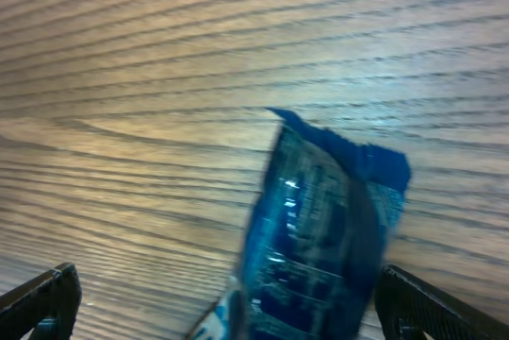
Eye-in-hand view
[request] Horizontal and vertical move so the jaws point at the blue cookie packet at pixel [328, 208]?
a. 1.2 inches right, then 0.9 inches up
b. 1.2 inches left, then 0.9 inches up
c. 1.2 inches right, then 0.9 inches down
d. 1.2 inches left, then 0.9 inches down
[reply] a
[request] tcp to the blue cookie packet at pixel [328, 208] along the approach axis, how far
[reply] 0.2 inches
